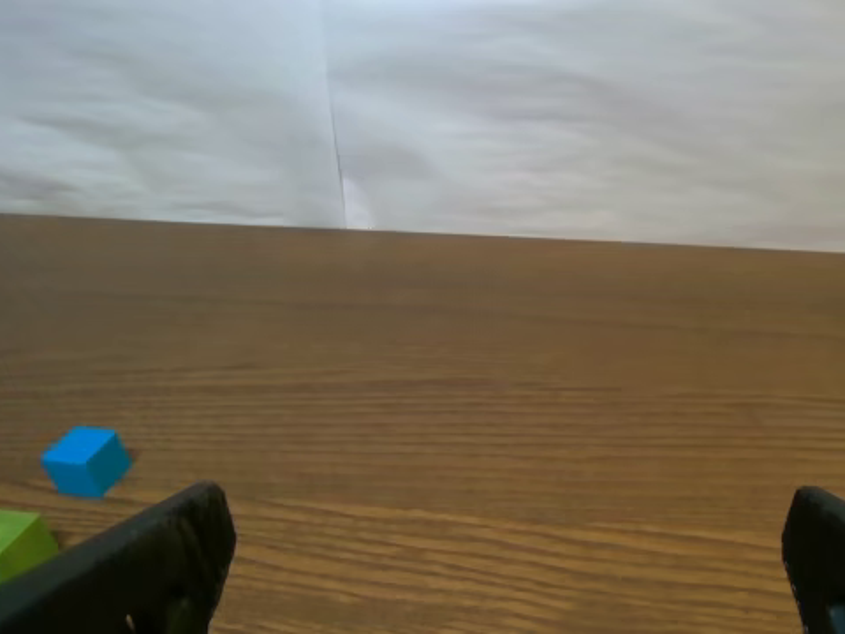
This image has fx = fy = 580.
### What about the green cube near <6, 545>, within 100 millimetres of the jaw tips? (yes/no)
no

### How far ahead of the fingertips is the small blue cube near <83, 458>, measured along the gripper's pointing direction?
Approx. 6.2 inches.

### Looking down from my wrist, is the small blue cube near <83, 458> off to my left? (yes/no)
yes

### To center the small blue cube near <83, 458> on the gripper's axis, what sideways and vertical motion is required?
9.1 inches left and 5.4 inches down.

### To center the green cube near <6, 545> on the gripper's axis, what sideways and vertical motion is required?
9.0 inches left and 5.4 inches down.

